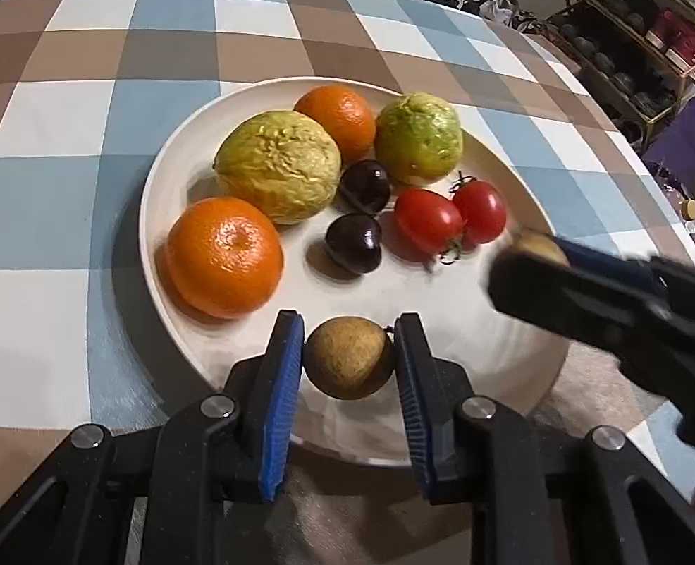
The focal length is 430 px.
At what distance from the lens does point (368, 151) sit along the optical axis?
20.8 centimetres

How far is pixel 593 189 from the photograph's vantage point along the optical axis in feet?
1.018

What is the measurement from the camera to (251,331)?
0.162m

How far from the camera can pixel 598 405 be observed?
0.198 meters

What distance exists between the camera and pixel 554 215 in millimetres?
270

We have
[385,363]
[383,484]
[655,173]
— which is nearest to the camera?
[385,363]

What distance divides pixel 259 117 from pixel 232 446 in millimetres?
127

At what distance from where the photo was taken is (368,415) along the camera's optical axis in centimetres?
15.8

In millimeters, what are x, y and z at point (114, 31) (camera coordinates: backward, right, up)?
(-230, -163, 165)

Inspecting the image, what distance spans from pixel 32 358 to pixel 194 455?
0.347 feet

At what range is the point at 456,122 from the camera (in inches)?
8.08

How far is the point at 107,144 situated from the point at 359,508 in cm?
19.8

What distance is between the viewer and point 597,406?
19.8 cm

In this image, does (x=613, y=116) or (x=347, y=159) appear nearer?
(x=347, y=159)

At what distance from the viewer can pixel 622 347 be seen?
10.2 centimetres

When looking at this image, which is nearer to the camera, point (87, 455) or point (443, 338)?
point (87, 455)

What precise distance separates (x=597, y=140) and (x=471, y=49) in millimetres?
160

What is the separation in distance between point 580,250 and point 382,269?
90 millimetres

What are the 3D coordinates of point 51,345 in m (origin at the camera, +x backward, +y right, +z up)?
(-0.133, -0.109, -0.028)

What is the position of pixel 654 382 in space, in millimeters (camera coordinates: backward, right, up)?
(-93, 81, -31)

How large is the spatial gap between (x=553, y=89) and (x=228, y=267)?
0.424 m

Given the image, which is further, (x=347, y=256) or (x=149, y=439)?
(x=347, y=256)

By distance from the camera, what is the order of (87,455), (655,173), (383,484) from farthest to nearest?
(655,173), (383,484), (87,455)
